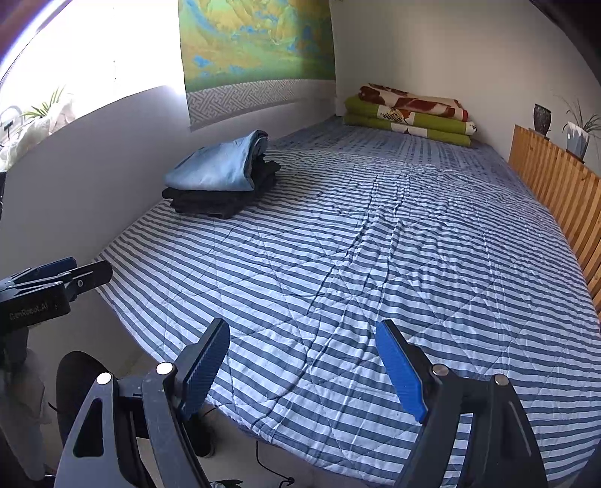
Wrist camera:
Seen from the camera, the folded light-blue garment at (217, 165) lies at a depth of 55.1 centimeters.
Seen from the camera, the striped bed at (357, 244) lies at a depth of 42.4 centimeters.
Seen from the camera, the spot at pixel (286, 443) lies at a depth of 18.6 centimeters.
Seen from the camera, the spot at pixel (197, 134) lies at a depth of 72.0 centimeters.
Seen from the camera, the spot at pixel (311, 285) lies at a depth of 35.9 centimeters.
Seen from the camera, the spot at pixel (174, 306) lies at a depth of 35.1 centimeters.
